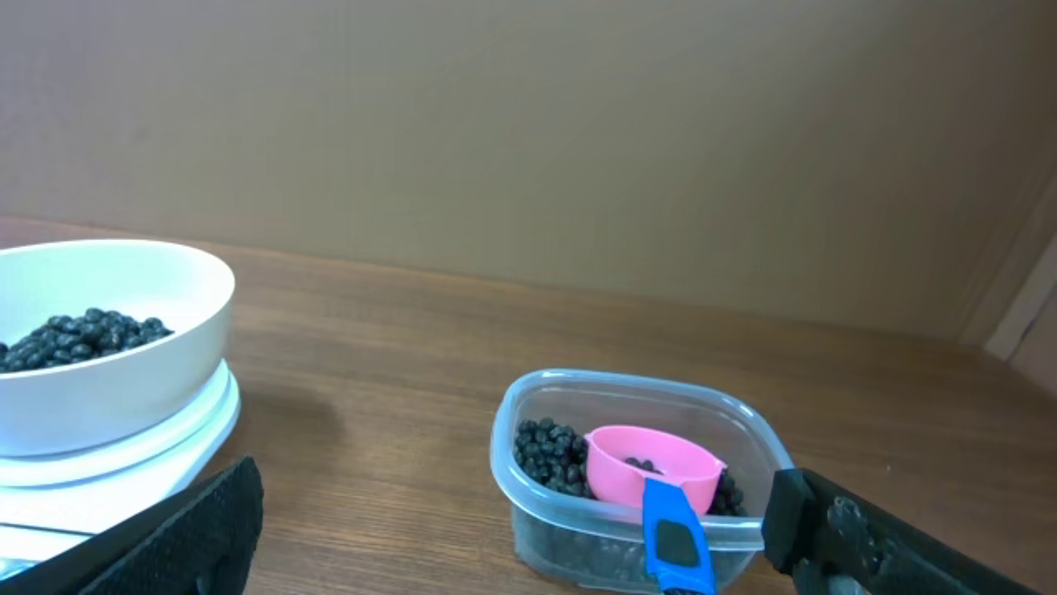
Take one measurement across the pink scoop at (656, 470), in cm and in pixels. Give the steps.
Actual span ≈ 6.7 cm
Endpoints: (588, 459), (717, 480)
Span in the image = sqrt((717 - 588)^2 + (480 - 459)^2) = 131 px
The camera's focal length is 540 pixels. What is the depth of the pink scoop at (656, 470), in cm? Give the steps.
Depth = focal length * actual span / span in the image = 540 * 6.7 / 131 = 27.6 cm
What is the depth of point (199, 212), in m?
0.62
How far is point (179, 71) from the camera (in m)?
0.56
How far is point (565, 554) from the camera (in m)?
0.27
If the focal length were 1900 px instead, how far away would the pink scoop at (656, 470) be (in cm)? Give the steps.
Depth = focal length * actual span / span in the image = 1900 * 6.7 / 131 = 97.2 cm
